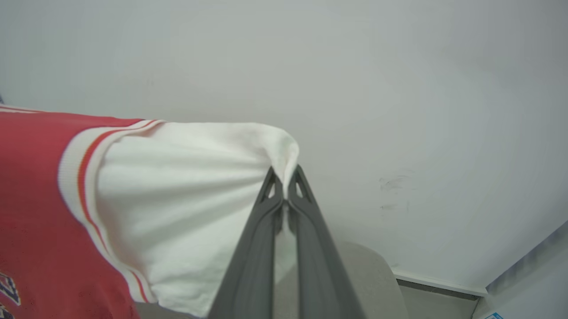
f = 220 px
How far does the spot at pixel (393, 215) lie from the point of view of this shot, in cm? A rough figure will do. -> 67 centimeters
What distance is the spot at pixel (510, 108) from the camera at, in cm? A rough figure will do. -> 46 centimeters
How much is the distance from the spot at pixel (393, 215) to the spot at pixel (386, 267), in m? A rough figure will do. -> 0.19 meters
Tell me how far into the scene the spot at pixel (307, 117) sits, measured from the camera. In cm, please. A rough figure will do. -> 55 centimeters
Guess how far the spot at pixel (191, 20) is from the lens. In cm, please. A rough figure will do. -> 48 centimeters
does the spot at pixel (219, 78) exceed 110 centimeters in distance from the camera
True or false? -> False
